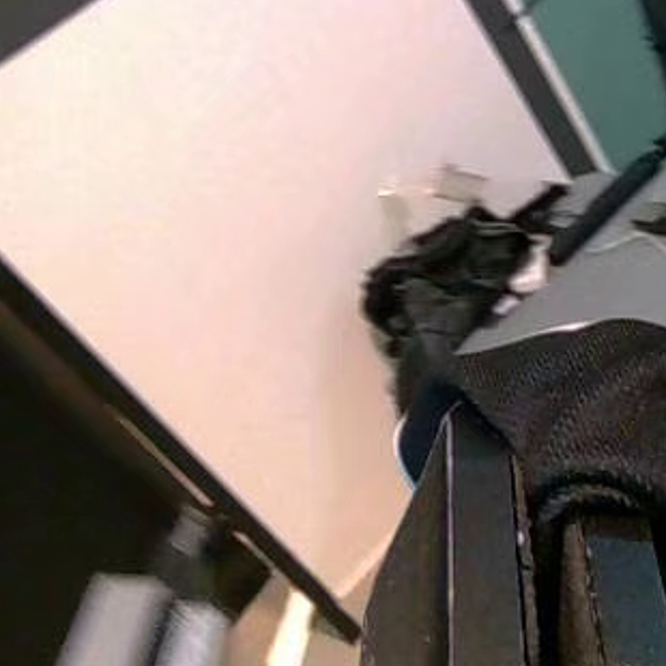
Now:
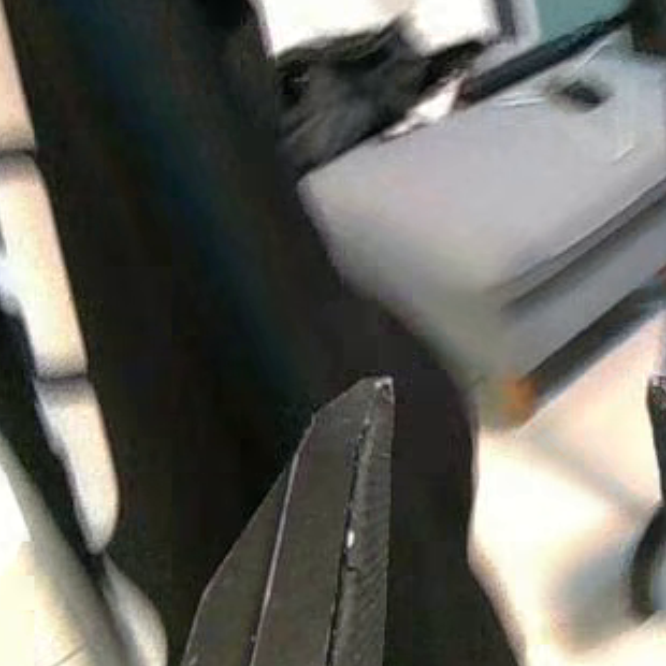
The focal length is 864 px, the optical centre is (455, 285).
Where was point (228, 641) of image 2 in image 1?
on the gripper
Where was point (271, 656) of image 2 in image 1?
on the gripper
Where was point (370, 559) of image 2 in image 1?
on the gripper
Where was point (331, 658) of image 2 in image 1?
on the gripper
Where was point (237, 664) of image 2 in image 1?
on the gripper
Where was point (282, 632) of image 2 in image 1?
on the gripper
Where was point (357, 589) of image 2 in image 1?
on the gripper
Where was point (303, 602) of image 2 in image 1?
on the gripper
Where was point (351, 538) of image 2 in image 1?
on the gripper
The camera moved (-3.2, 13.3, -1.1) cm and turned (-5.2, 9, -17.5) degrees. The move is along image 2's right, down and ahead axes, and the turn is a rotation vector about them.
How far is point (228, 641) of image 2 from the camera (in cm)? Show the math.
Match in image 1: it moves with the camera, so can't triangulate
Depth by eye: about 7.1 cm
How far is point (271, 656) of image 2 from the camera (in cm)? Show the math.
Match in image 1: it moves with the camera, so can't triangulate
Depth by eye: about 6.9 cm
